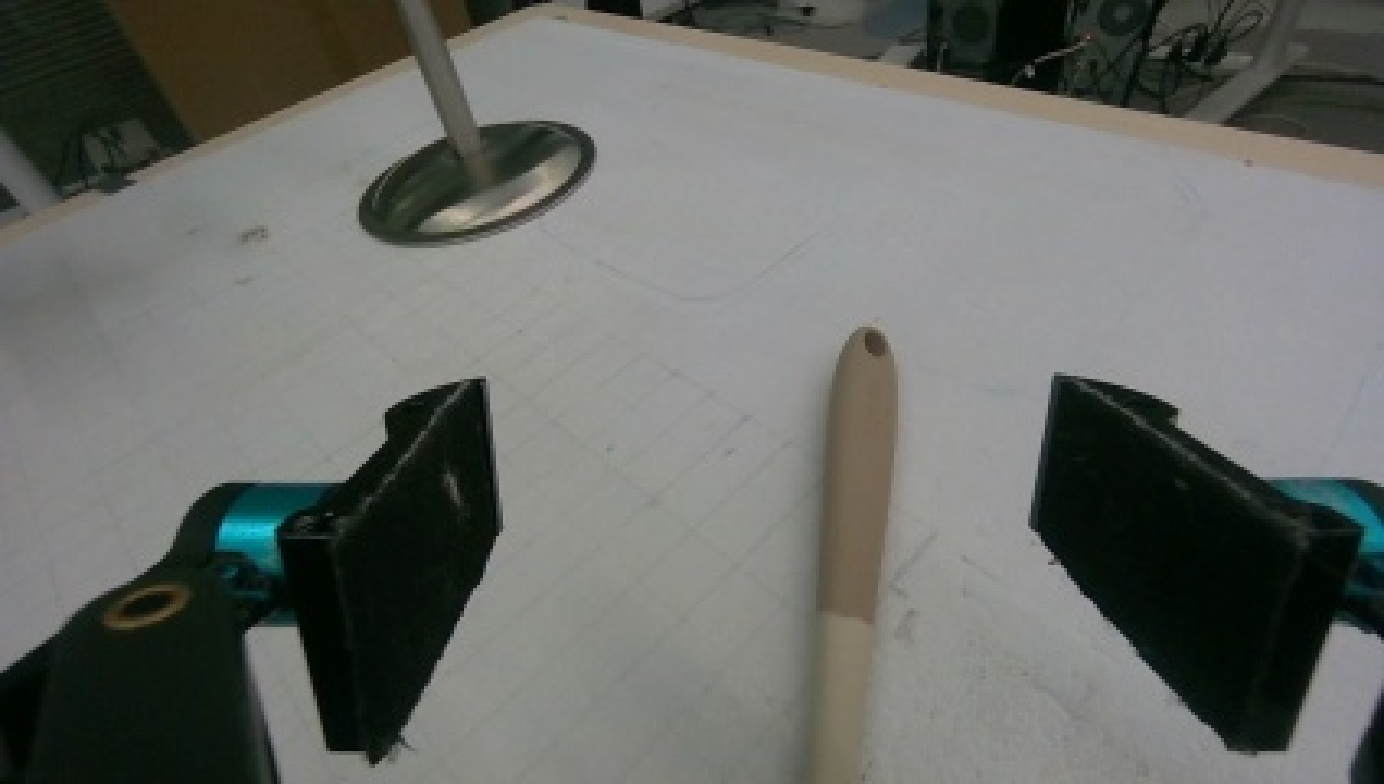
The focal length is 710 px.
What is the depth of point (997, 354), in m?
0.263
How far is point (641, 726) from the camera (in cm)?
18.7
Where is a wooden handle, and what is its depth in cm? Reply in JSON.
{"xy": [863, 426], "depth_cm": 22.3}
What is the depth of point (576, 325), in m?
0.316
